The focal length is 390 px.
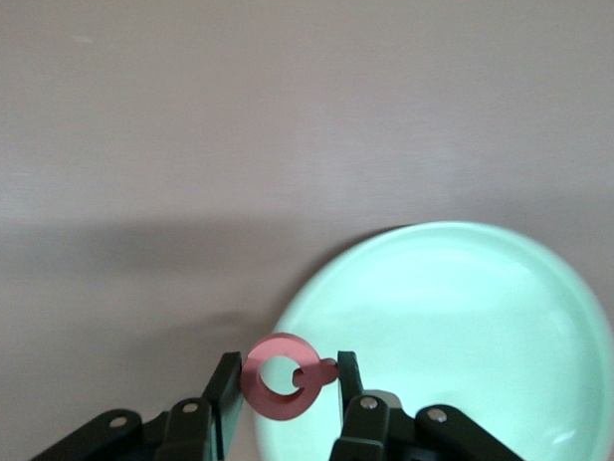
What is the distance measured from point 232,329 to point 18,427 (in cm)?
13.1

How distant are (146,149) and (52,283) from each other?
91 millimetres

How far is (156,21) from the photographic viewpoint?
214mm

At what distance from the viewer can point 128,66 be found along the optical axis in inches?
8.42

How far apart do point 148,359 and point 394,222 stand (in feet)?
0.535

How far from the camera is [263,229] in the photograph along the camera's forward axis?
22.2cm

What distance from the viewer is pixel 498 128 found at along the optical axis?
228mm

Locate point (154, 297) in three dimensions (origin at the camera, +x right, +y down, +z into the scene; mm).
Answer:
(-87, 38, 220)

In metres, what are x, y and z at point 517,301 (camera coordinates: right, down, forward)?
(0.125, 0.042, 0.225)

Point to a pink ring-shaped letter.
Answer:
(282, 376)

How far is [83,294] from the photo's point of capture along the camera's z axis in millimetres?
217

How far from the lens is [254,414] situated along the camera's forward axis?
225mm

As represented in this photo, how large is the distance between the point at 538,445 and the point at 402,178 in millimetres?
181

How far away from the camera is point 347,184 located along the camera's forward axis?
0.224m

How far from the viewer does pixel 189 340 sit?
8.74 inches
